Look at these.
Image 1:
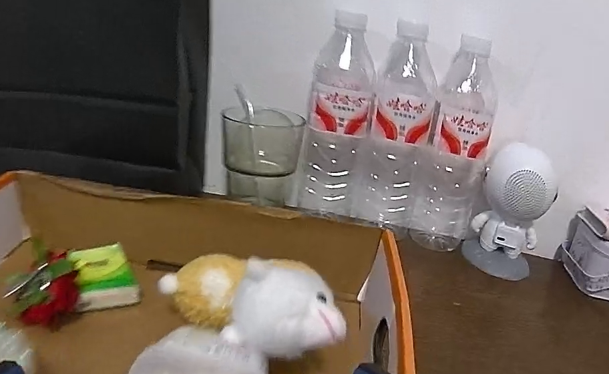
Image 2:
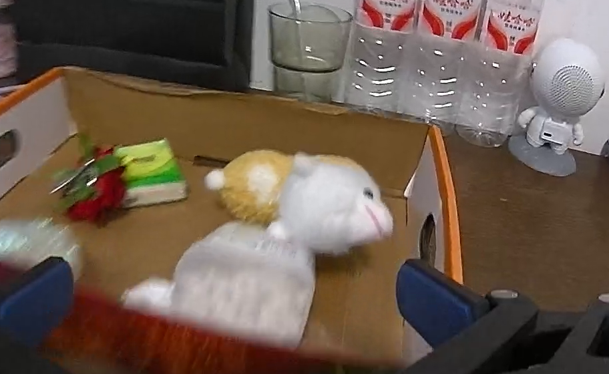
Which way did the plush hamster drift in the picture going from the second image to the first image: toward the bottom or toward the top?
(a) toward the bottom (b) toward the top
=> a
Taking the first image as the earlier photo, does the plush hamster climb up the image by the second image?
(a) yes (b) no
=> a
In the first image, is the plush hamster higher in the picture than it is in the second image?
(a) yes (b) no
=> b
